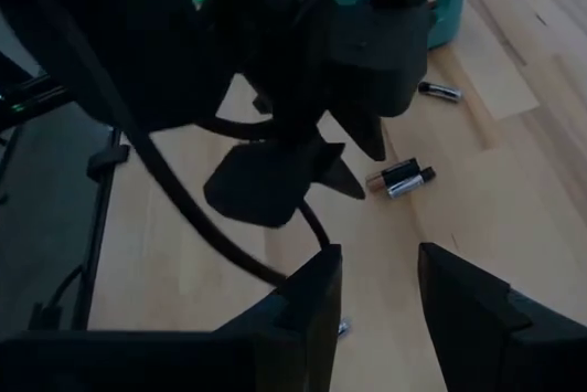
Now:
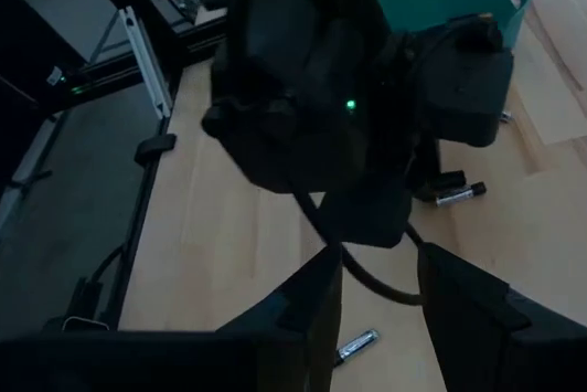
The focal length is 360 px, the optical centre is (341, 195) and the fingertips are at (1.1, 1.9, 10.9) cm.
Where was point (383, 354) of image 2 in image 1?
[357, 344]
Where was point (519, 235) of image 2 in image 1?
[475, 215]
